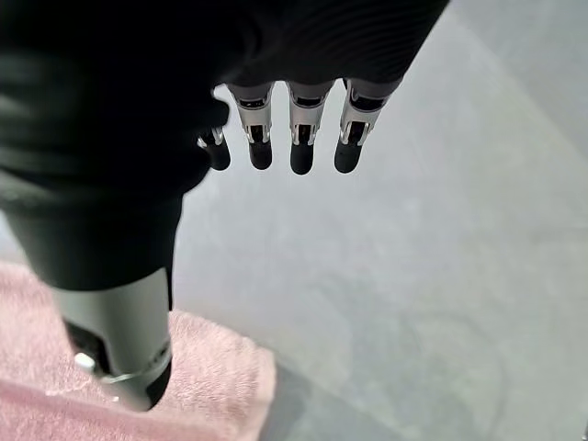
distance from point [463, 371] to point [366, 364]? Measure in mm.
176 mm

What distance separates point [441, 366] from the camera? Measure in mm.
436 mm

Seen from the camera, which is farther off, point [320, 288] or point [500, 335]?
Point [500, 335]

Which is the more faraway one, point [194, 200] or point [580, 100]?
Point [580, 100]

Depth to point [366, 364], please. Measure in mm.
397 mm

